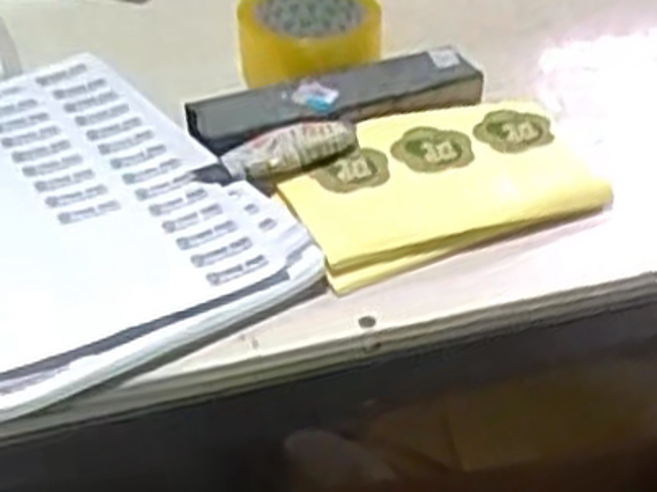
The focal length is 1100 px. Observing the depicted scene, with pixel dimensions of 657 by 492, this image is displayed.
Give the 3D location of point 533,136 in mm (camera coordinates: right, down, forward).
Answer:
(138, -74, 738)

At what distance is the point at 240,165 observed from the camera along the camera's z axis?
0.710 meters

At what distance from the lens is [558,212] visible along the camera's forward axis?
0.688 metres

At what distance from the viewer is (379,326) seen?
2.016 ft

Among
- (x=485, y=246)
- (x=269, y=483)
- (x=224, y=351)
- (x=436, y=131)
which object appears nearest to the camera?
(x=224, y=351)

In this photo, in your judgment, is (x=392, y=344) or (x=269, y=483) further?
(x=269, y=483)

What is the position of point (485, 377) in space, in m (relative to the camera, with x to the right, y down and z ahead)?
(0.096, 0.080, 0.666)

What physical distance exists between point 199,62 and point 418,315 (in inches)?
18.57

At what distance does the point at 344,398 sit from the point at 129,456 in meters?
0.125

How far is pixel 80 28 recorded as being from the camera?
93.6cm

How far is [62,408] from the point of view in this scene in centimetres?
57.9

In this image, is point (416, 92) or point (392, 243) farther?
point (416, 92)

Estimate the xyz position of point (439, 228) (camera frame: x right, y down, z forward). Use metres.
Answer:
(0.067, -0.010, 0.667)

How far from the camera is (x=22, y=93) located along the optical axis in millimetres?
800

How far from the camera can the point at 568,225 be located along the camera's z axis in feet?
2.252

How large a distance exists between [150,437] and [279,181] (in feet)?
0.589

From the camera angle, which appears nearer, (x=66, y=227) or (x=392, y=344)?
(x=392, y=344)

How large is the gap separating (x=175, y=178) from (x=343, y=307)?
0.149m

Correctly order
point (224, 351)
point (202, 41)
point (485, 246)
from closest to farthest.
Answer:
point (224, 351), point (485, 246), point (202, 41)

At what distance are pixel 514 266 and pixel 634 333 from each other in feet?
0.297

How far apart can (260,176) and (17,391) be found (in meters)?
0.210

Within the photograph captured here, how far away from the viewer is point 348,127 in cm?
73.4

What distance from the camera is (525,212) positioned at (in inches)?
27.08
